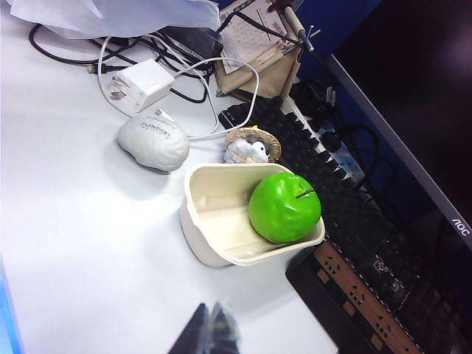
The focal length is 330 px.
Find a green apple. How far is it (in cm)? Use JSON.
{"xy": [284, 203], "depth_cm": 36.4}
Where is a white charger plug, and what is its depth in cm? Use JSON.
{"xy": [144, 81], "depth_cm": 40.2}
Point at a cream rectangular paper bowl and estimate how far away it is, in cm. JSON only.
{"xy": [222, 237], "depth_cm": 36.8}
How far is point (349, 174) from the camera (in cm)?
57.9
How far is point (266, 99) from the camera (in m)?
0.55
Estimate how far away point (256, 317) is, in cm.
33.4
